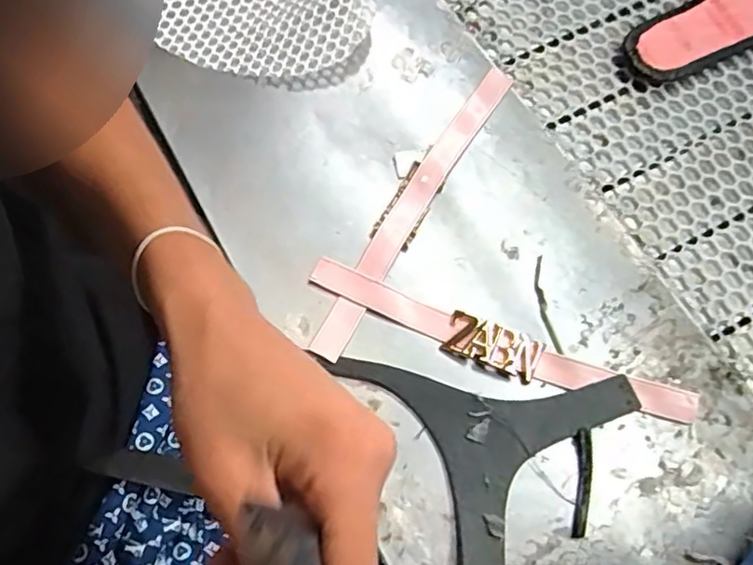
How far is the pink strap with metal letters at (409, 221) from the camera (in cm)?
43.1
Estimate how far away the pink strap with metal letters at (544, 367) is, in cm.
39.7
